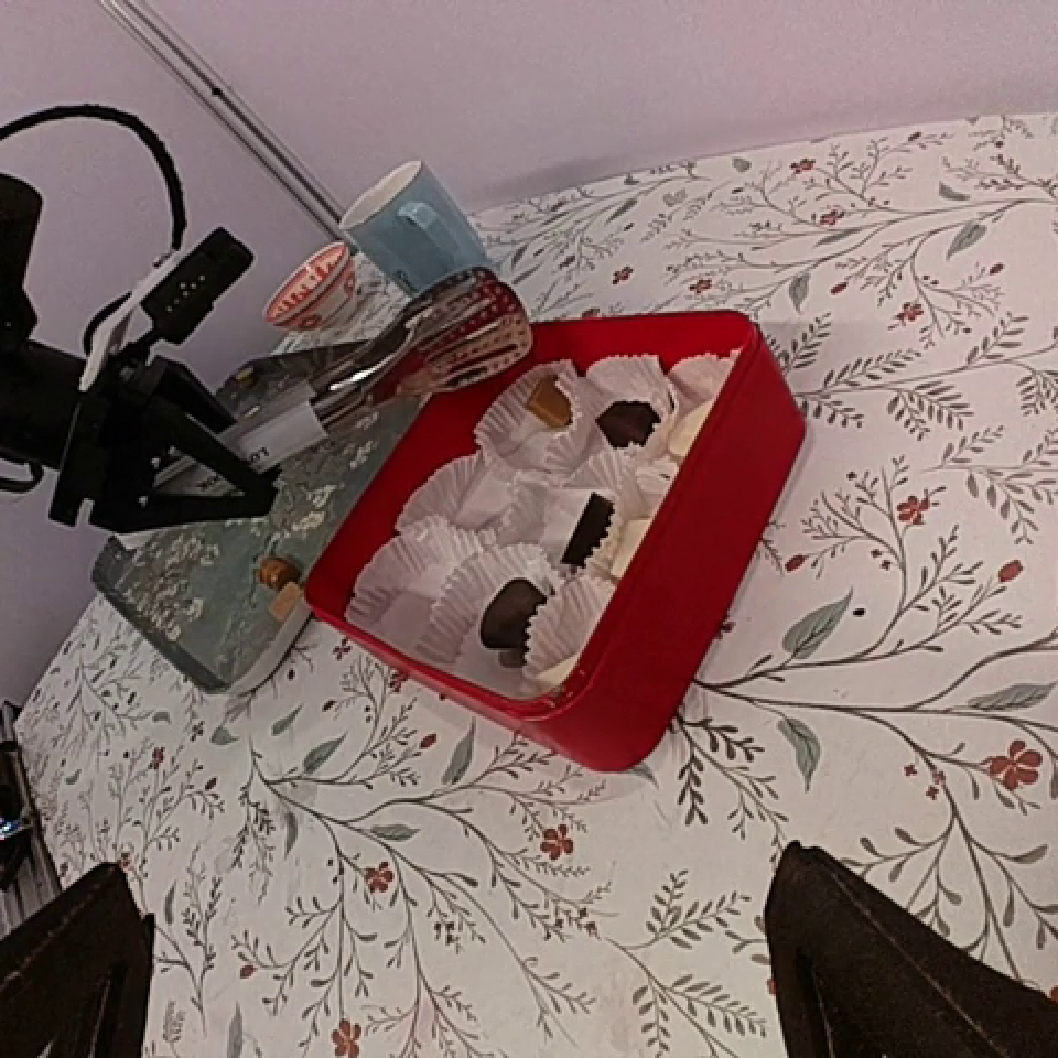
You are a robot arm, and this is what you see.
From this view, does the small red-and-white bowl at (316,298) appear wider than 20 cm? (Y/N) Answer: N
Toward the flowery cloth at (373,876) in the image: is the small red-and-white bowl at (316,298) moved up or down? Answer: down
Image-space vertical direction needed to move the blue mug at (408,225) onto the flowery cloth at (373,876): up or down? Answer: down
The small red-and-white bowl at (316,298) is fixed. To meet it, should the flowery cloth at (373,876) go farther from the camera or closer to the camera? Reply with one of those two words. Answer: farther
